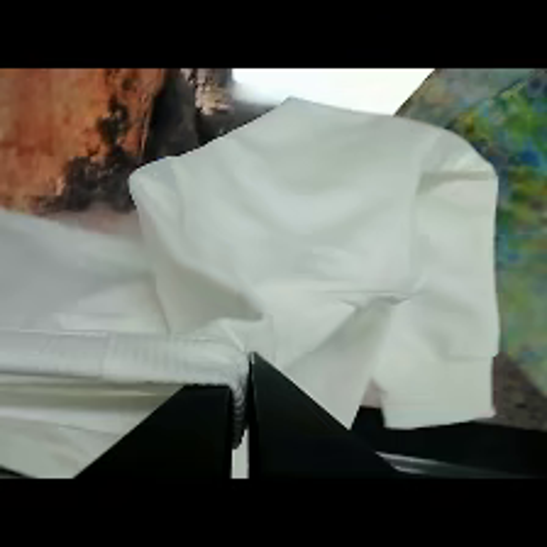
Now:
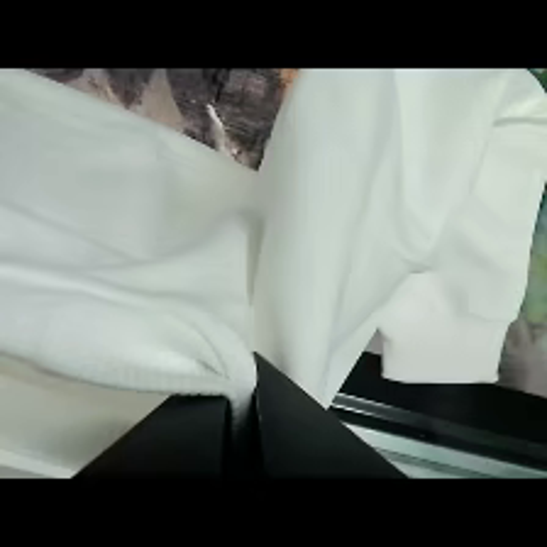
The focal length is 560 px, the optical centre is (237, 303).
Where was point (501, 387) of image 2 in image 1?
[503, 425]
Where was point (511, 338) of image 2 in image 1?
[501, 377]
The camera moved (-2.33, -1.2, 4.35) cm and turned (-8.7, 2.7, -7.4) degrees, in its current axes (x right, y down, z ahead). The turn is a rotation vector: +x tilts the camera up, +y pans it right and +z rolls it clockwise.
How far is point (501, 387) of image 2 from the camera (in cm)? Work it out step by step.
Match in image 1: (503, 425)
Lens distortion: small
Corrected for the turn = (503, 425) rotated by (8.7, -2.7, 7.4) degrees = (454, 367)
Disparity in x = 454 − 501 = -47 px
Pixels from centre = 454 − 237 = 217 px
Depth = (focal length × move right − pixels from centre × move ahead) ÷ disparity = (560 × (-2.33) − 217 × 4.35) ÷ (-47) = (-1304.8 − 943.95) ÷ (-47) = -2248.75 ÷ (-47) = 47.8 cm
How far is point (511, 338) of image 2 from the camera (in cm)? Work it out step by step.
Match in image 1: (501, 377)
Lens distortion: small
Corrected for the turn = (501, 377) rotated by (8.7, -2.7, 7.4) degrees = (461, 322)
Disparity in x = 461 − 511 = -50 px
Pixels from centre = 461 − 237 = 224 px
Depth = (focal length × move right − pixels from centre × move ahead) ÷ disparity = (560 × (-2.33) − 224 × 4.35) ÷ (-50) = (-1304.8 − 974.4) ÷ (-50) = -2279.2 ÷ (-50) = 45.6 cm
